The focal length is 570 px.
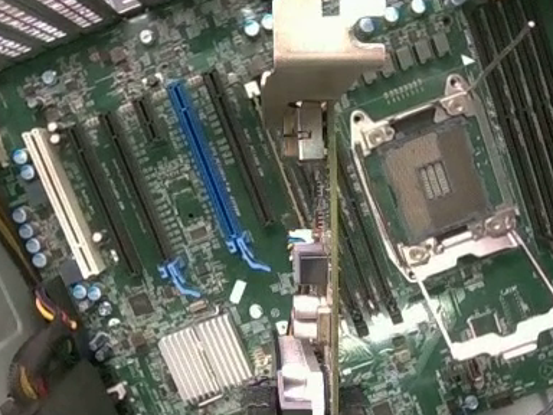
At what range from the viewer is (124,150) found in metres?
0.315

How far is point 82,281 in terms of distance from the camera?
32.4cm

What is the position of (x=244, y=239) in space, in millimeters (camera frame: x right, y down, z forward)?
(-18, 18, 317)

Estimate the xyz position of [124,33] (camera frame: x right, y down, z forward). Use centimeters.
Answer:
(-8.3, -9.5, 31.3)

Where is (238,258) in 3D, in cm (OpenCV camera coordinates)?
(-2.2, 2.9, 32.5)

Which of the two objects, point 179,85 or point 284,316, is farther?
point 284,316

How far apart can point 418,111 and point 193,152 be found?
0.125m

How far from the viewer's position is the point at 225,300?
0.328m

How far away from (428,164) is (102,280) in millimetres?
196

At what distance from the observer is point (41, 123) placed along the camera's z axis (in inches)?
12.47

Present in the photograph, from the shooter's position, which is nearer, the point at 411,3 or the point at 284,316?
the point at 411,3

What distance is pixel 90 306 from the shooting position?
32.4 cm

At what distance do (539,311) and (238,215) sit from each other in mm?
185

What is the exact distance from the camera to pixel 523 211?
323 millimetres

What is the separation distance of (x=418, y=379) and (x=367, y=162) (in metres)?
0.133

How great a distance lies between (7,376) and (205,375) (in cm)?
10.6

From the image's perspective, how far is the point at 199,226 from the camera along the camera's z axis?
1.059ft

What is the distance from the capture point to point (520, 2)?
1.014ft

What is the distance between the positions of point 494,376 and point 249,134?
8.00 inches

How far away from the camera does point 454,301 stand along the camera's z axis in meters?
0.329
